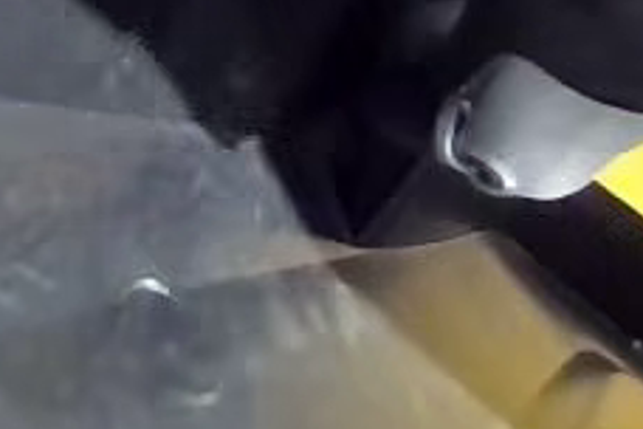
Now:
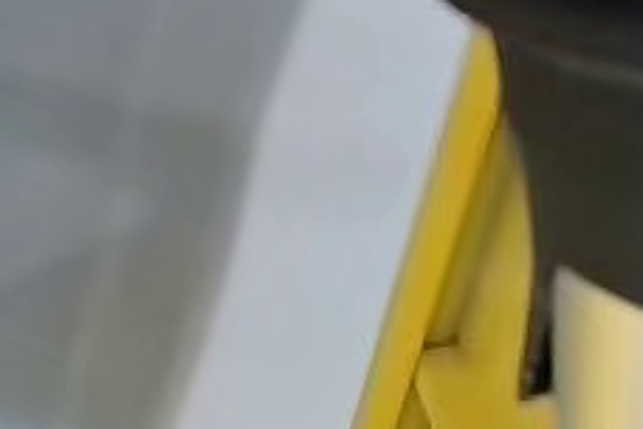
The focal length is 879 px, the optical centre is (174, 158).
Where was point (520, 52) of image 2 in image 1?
on the gripper
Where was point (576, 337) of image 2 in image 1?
on the gripper
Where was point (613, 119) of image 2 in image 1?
on the gripper
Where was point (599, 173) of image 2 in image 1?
on the gripper
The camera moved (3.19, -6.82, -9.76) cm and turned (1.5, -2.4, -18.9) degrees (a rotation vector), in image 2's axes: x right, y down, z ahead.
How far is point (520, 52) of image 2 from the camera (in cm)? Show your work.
Match in image 1: it moves with the camera, so can't triangulate
Estimated depth ≈ 6.5 cm
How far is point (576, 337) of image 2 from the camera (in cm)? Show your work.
Match in image 1: it moves with the camera, so can't triangulate
Estimated depth ≈ 7.2 cm
